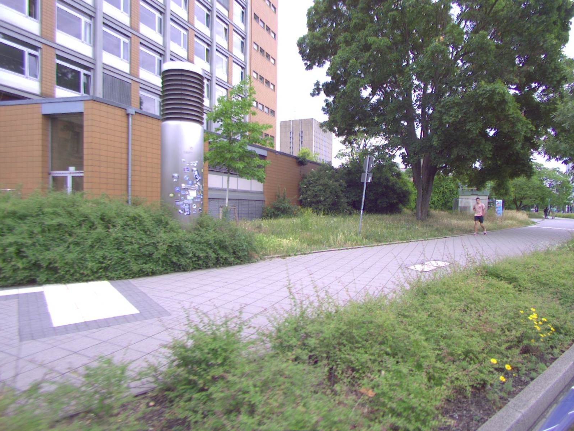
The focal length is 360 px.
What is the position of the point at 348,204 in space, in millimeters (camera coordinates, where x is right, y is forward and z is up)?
(5384, 31057, 953)

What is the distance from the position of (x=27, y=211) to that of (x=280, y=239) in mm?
5487

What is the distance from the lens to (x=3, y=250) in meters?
5.91

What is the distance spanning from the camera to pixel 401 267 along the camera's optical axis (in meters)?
7.96

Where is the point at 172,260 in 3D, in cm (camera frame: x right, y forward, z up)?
(-223, 702, -85)

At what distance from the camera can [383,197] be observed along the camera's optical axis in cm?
3134

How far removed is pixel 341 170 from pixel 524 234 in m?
16.3

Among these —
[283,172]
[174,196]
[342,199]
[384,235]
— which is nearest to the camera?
[174,196]

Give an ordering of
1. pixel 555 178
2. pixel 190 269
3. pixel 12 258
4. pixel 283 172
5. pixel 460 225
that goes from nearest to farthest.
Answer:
pixel 12 258, pixel 190 269, pixel 460 225, pixel 283 172, pixel 555 178

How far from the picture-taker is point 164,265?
699 centimetres

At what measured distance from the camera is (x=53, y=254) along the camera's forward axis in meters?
5.93

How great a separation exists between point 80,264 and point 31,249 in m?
0.76

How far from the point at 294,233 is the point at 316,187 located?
16.5 m

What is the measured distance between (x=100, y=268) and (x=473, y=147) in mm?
17102

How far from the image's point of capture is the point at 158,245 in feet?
22.3

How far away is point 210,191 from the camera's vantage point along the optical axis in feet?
63.4

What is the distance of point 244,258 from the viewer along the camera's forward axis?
808cm

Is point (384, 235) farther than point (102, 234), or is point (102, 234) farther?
point (384, 235)

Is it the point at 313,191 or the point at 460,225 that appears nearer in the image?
the point at 460,225

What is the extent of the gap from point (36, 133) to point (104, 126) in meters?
2.87

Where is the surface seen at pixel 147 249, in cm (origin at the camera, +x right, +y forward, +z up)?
(-261, 679, -62)

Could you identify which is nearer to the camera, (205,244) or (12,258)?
(12,258)

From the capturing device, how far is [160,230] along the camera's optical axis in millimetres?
7153
